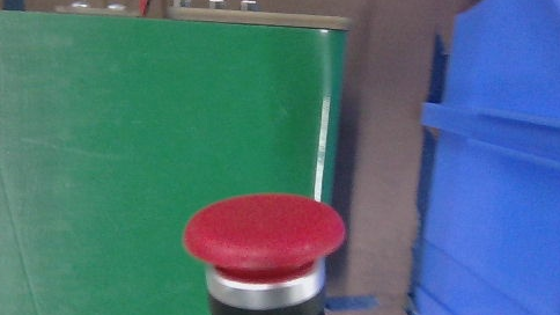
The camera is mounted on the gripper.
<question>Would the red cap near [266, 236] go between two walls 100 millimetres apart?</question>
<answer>Yes.</answer>
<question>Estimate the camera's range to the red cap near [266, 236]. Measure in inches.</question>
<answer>The depth is 5.1 inches.</answer>
